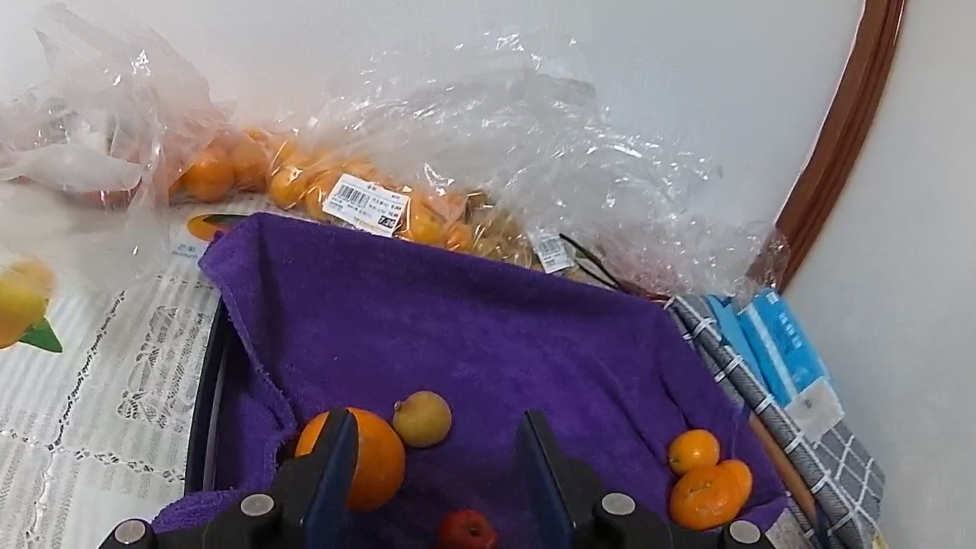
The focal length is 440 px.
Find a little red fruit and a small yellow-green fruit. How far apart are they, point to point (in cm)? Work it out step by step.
Little red fruit: pixel (468, 537), depth ≈ 14.6 cm
Small yellow-green fruit: pixel (421, 418), depth ≈ 18.4 cm
Difference across the image ≈ 4.1 cm
Depth difference = 18.4 − 14.6 = 3.8 cm
Straight-line distance = √(difference across the image² + depth difference²) = √(4.1² + 3.8²) = 5.6 cm
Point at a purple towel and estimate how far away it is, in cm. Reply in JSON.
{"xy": [445, 327], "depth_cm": 27.2}
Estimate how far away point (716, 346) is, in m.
0.310
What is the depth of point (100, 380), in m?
0.153
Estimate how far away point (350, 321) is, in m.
0.243
